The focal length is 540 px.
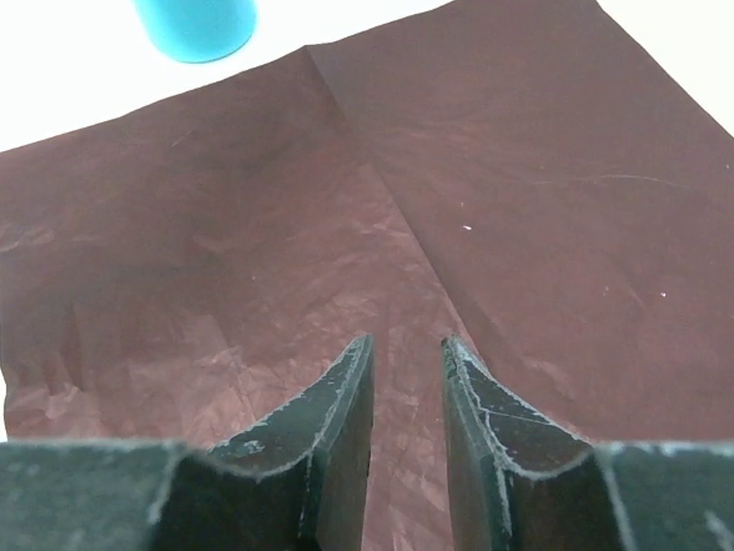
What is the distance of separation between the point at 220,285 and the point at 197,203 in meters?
0.07

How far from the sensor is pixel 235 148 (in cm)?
42.6

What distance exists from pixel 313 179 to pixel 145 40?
22.2 cm

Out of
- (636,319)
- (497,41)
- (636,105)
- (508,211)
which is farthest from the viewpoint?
(497,41)

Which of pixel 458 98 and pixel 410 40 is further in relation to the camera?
pixel 410 40

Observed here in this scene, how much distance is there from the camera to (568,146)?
1.321ft

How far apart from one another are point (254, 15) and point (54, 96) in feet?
0.58

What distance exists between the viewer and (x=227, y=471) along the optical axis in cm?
4.2

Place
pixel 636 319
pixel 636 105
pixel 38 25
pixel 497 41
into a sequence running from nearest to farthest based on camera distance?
pixel 636 319 < pixel 636 105 < pixel 497 41 < pixel 38 25

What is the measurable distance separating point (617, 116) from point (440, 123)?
0.461 ft

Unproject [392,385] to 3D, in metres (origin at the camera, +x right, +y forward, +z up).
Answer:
(0.016, 0.329, -0.067)

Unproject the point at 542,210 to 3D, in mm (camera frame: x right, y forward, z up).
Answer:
(126, 379, 47)

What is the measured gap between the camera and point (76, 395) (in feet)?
1.12

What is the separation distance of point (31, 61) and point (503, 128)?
1.334 feet

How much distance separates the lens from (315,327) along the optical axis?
13.79 inches

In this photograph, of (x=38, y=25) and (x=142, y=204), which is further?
(x=38, y=25)

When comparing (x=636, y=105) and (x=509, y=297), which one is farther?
(x=636, y=105)

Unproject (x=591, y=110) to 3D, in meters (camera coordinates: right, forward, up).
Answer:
(0.179, 0.417, 0.131)

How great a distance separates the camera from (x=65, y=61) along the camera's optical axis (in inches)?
19.15

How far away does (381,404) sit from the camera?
32.5 centimetres

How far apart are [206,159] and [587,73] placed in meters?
0.32

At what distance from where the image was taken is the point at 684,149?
15.47 inches

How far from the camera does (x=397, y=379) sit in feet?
1.09
